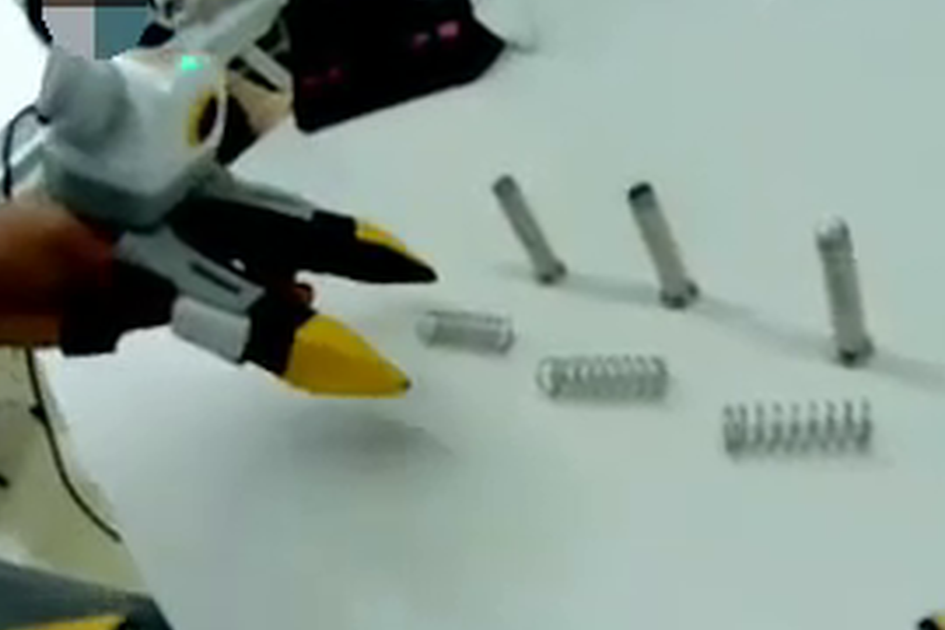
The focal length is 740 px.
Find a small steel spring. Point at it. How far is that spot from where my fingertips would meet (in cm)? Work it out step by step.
Where the fingertips would meet: pixel (551, 621), depth: about 12.5 cm
Small steel spring: pixel (624, 372), depth: about 28.5 cm
Ahead = object depth - fingertip depth = 28.5 - 12.5 = 16.0 cm
Right of the fingertips: about 3.3 cm
Down from the fingertips: about -2.8 cm
Straight-line distance = sqrt(ahead^2 + right^2 + down^2) = sqrt(16.0^2 + 3.3^2 + (-2.8)^2) = 16.6 cm
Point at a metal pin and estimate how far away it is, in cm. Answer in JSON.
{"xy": [677, 285], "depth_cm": 30.4}
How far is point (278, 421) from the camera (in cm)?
37.0
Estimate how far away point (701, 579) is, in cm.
21.2
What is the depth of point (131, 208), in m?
0.264
